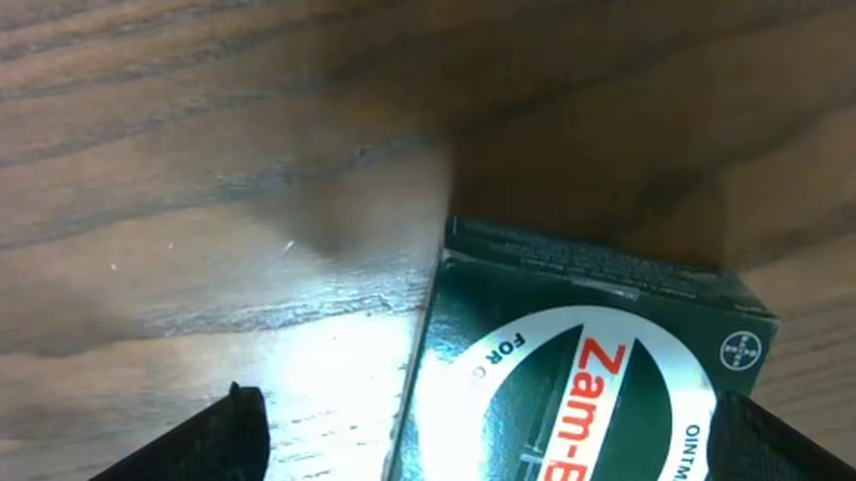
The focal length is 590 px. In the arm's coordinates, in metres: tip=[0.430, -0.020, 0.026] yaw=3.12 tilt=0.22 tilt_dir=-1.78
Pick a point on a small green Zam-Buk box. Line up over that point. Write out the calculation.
Small green Zam-Buk box: at (572, 424)
Where the gripper would land: (483, 400)
Offset right in the picture ≈ 0.016 m
Offset up in the picture ≈ -0.005 m
Picture right, in the arm's axes = (cos(yaw), sin(yaw)) = (cos(3.12), sin(3.12)) = (-1.000, 0.022)
Picture up, in the arm's axes = (-sin(yaw), cos(yaw)) = (-0.022, -1.000)
Move = offset right * picture right + offset up * picture up = 0.016 * (-1.000, 0.022) + (-0.005) * (-0.022, -1.000) = (-0.016, 0.005) m
Target = tip + move = (0.430, -0.020) + (-0.016, 0.005) = (0.414, -0.015) m
Length of the move = sqrt((-0.016)^2 + 0.005^2) = 0.017 m
Lined up to begin with (within 0.02 m)? 0.017 < 0.02, so yes
